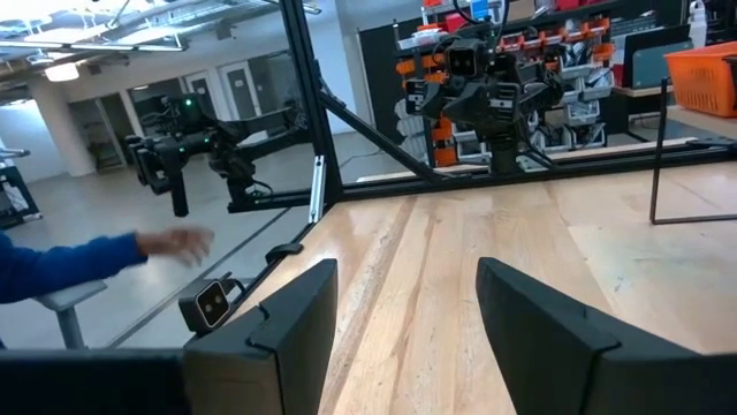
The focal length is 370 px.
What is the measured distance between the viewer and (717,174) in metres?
0.589

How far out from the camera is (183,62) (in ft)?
14.704

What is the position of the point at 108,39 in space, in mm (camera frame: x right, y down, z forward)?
(-3038, -1992, 4311)

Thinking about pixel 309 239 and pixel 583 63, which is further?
pixel 583 63

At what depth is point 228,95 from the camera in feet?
15.192

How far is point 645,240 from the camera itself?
456 mm

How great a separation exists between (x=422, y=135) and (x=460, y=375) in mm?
2866

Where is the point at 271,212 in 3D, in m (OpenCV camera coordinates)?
(-0.238, 0.000, 0.889)

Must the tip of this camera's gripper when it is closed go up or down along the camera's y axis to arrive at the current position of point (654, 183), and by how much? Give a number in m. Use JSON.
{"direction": "up", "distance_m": 0.054}

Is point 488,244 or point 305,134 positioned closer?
point 488,244

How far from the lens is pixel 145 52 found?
440.8 centimetres

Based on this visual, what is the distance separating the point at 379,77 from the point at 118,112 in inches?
126.28

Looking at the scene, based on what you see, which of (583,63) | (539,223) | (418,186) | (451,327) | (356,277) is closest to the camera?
(451,327)

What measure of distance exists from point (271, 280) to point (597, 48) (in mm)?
2373

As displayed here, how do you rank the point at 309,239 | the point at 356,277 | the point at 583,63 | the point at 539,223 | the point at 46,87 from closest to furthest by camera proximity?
the point at 356,277 → the point at 539,223 → the point at 309,239 → the point at 583,63 → the point at 46,87

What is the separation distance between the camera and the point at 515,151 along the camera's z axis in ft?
2.345

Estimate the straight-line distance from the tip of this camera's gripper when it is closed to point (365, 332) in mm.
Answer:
302

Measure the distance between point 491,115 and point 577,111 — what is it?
1.864 metres

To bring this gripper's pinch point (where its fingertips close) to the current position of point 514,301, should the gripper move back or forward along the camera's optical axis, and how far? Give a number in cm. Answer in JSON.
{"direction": "back", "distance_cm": 2.5}

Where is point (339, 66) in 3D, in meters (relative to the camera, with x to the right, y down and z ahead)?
(-0.428, -1.901, 4.896)

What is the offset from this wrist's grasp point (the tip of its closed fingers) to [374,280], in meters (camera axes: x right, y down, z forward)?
(-0.007, 0.069, 0.377)

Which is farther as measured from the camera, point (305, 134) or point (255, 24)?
point (255, 24)

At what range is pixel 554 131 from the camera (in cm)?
223.5

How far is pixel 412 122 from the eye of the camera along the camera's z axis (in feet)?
10.049

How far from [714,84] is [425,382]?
37.0 cm

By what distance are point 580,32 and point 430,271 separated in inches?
89.33

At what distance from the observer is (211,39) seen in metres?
4.454
